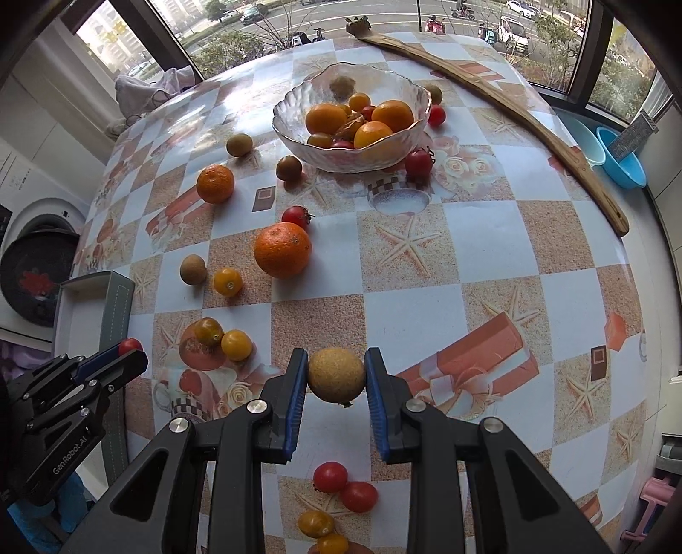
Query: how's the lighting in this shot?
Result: it's lit by daylight from the windows, with some glare on the far left part of the tablecloth.
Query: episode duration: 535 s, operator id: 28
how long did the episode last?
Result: 535 s
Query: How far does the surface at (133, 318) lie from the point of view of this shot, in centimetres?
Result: 21.7 cm
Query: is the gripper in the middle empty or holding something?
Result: holding a round tan fruit
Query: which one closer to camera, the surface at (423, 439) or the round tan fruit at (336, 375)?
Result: the surface at (423, 439)
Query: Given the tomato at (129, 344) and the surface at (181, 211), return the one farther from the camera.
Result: the surface at (181, 211)
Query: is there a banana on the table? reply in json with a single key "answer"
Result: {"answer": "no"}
